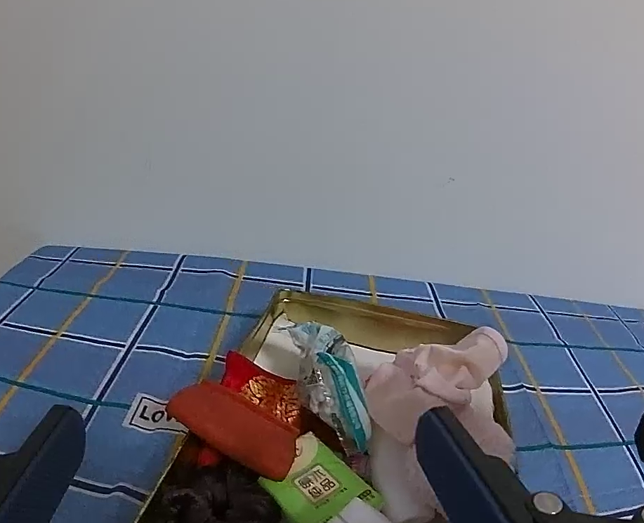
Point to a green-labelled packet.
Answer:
[318,490]

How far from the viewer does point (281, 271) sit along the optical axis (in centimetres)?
59.2

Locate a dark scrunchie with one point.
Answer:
[223, 514]

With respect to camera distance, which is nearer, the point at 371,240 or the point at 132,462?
the point at 132,462

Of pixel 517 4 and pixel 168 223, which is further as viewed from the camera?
pixel 168 223

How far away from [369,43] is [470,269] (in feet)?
1.082

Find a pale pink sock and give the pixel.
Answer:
[437, 374]

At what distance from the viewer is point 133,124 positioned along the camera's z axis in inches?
20.70

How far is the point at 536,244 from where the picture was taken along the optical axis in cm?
56.4

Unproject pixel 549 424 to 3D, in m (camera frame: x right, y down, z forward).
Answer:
(0.245, 0.160, 0.383)

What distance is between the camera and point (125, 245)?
0.606 metres

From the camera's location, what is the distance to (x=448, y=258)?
1.921 ft

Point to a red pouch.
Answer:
[230,427]

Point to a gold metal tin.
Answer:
[358, 307]

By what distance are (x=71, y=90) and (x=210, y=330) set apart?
1.300ft

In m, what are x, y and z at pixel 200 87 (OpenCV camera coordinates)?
(-0.145, -0.223, 0.500)

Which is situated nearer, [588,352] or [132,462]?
[132,462]

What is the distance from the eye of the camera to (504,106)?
483 millimetres

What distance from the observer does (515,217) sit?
55.2 cm

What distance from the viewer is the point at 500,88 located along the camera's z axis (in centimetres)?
47.4

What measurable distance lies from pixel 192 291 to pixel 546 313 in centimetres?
50.2

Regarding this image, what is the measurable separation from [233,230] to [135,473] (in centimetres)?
37.0
